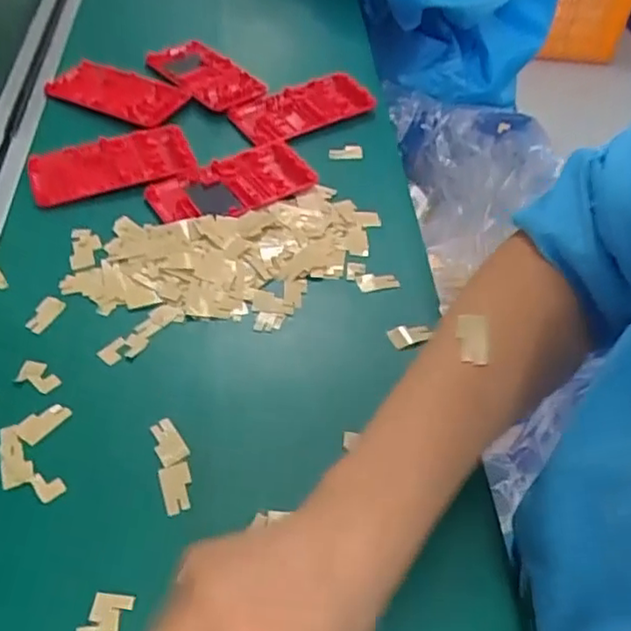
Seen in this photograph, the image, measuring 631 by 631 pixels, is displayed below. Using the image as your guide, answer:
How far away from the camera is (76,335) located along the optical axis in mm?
410

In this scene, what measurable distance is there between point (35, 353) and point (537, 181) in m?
0.599

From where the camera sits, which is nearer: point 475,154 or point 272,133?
point 272,133

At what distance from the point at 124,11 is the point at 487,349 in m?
0.997

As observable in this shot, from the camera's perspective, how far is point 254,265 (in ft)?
1.494

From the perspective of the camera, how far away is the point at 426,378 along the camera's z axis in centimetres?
31.8

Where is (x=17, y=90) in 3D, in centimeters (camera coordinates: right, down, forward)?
(-25.5, -19.3, 56.8)

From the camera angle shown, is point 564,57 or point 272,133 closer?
point 272,133

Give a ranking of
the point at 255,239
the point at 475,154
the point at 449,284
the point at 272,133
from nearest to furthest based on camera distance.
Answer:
the point at 255,239 < the point at 272,133 < the point at 449,284 < the point at 475,154

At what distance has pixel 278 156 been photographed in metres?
0.532

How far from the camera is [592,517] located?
0.261 m

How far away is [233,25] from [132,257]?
0.570 meters

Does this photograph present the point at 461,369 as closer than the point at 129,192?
Yes

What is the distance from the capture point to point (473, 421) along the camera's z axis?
31.4 cm

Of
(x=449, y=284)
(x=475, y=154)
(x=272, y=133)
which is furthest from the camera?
(x=475, y=154)

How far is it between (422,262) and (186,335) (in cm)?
17.5

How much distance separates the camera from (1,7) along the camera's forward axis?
83.8 centimetres

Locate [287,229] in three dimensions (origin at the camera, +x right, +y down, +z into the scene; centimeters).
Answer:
(-2.1, -6.3, 48.4)

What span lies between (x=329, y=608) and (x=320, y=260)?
26.0cm

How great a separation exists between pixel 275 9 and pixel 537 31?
1.424 feet

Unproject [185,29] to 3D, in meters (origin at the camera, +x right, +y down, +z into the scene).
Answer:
(-0.195, -0.429, 0.992)

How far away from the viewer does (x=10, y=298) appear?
434 millimetres

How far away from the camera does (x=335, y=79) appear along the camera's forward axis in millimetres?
608
